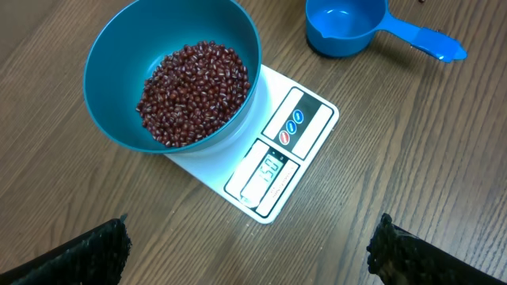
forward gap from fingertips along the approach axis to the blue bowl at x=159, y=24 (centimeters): 23.6
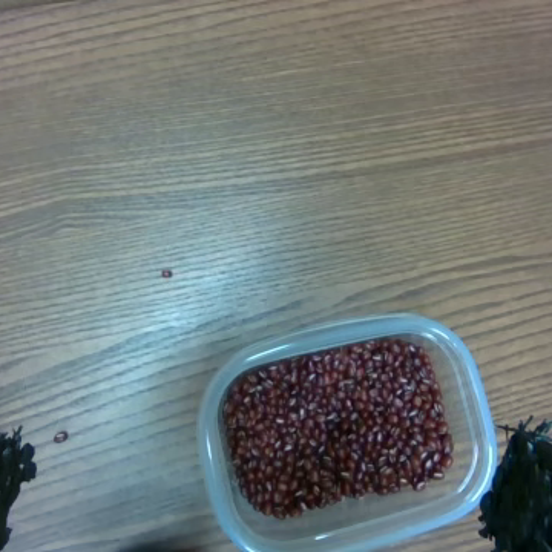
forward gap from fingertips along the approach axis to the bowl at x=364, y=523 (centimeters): 12.0
